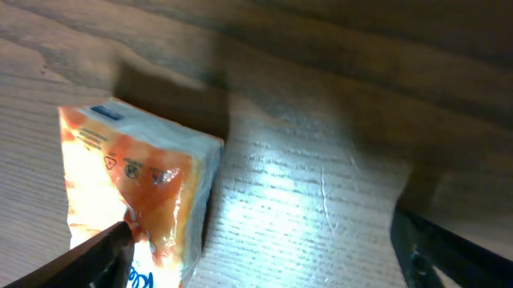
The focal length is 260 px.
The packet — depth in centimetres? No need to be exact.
8 cm
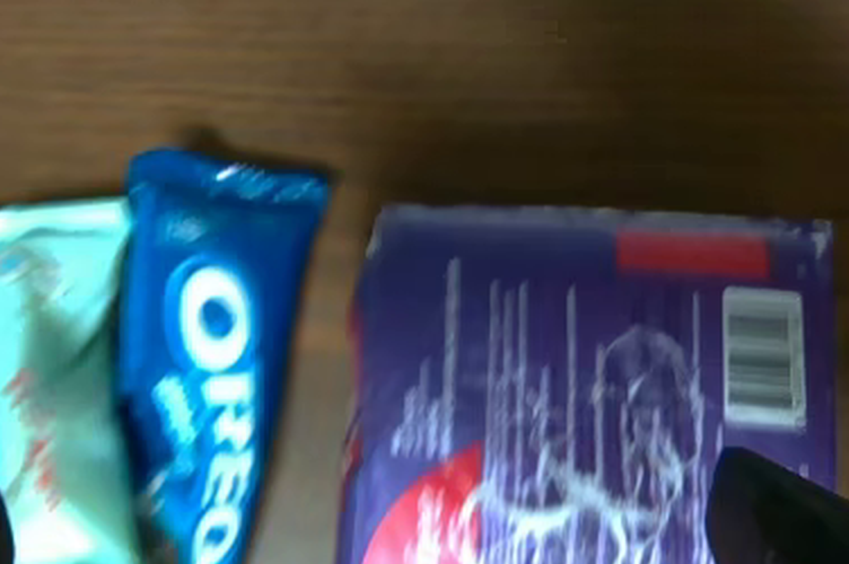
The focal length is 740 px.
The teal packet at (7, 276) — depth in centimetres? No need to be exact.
22 cm
